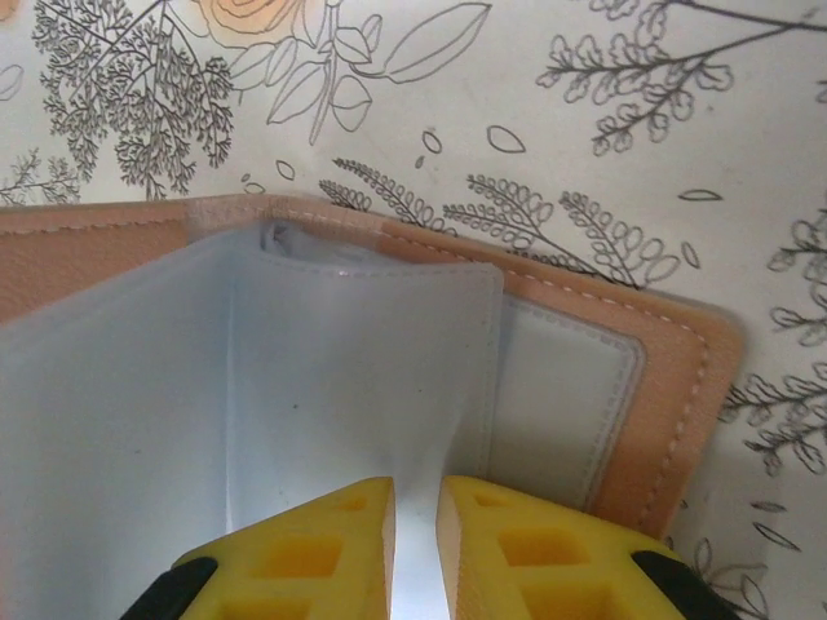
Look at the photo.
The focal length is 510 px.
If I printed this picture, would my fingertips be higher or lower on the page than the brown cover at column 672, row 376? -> Lower.
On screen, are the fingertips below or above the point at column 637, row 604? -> Above.
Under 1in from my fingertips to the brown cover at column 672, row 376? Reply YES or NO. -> NO.
